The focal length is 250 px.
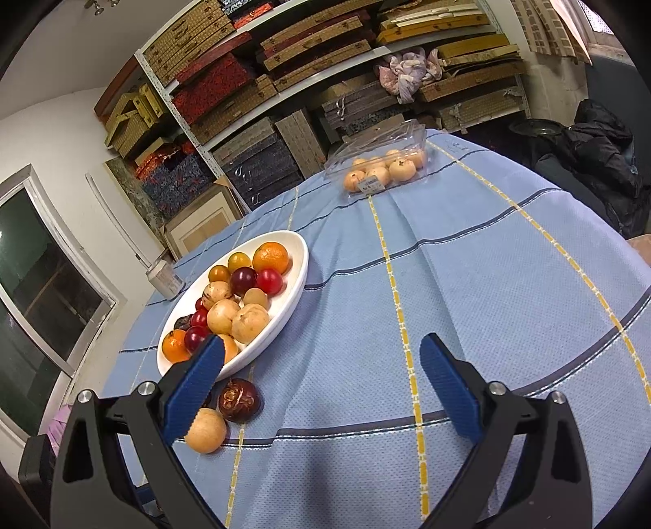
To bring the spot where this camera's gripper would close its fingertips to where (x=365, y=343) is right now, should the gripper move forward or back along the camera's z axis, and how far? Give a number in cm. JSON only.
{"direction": "forward", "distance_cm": 6.6}

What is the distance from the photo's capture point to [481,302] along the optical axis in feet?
0.530

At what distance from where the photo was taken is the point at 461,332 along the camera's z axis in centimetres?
15.4

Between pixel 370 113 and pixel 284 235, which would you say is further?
pixel 370 113

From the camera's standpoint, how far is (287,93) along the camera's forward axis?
1.052 metres

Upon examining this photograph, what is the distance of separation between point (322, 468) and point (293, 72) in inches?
55.58

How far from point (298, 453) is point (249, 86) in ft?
4.654

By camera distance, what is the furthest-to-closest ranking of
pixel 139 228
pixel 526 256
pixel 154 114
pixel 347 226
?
pixel 139 228 → pixel 154 114 → pixel 347 226 → pixel 526 256

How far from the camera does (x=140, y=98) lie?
1.034 m

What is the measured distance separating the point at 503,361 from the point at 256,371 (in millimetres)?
216

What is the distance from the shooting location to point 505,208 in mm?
209

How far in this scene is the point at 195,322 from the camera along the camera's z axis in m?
0.298

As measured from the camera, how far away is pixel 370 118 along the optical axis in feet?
3.650

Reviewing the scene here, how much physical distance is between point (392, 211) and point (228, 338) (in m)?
0.257

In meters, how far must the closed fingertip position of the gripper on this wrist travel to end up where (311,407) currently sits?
0.081

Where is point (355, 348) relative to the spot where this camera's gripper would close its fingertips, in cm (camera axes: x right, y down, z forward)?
(2.6, 2.9, 6.7)

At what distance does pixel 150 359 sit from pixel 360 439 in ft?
1.364

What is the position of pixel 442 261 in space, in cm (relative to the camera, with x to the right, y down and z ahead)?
(11.2, -0.6, 21.2)

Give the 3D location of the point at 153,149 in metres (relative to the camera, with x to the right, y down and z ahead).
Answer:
(-1.184, -0.828, 1.317)

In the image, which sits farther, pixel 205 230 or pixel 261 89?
pixel 205 230

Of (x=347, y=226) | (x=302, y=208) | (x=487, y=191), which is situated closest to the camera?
(x=487, y=191)

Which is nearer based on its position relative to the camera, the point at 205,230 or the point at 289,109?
the point at 289,109

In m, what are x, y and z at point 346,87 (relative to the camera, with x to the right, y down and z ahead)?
(0.130, -0.944, 1.059)

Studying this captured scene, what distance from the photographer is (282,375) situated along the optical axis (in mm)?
212

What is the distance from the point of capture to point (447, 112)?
967mm

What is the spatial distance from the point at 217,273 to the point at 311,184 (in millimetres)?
327

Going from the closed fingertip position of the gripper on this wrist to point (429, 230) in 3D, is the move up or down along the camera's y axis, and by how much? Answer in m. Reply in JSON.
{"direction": "up", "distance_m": 0.077}
